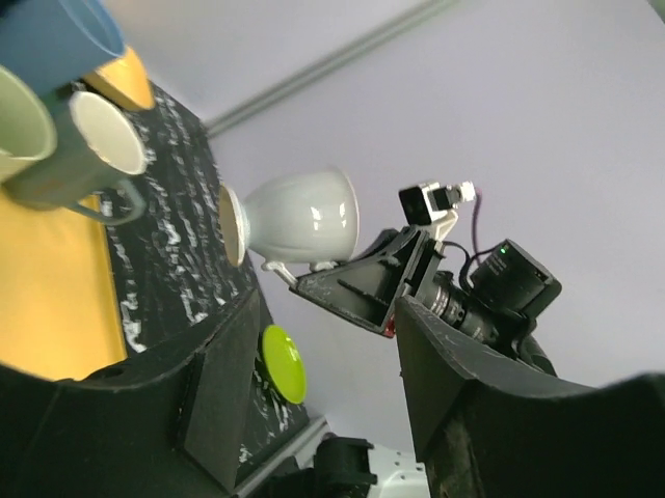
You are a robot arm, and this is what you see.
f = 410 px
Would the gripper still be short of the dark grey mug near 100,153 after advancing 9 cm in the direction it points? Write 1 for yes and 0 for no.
1
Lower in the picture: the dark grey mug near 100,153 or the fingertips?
the fingertips
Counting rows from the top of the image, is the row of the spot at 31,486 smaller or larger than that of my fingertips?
larger
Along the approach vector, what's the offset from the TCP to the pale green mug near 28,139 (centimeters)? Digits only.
20.3
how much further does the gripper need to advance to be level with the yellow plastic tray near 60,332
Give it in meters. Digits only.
0.099
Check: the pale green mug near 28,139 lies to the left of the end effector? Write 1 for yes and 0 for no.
1
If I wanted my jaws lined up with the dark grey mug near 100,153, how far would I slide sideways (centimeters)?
21.9 to the left
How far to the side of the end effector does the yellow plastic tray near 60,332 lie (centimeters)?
24.9 to the left
